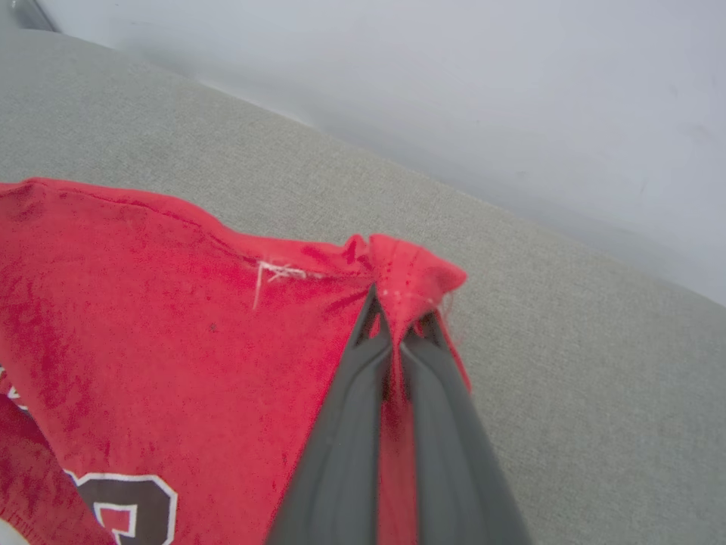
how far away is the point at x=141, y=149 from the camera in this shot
39.8 cm
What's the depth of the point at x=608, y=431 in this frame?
27.3 cm
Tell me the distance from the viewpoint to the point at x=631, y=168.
43.8 cm
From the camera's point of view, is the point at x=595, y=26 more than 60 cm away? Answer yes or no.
no
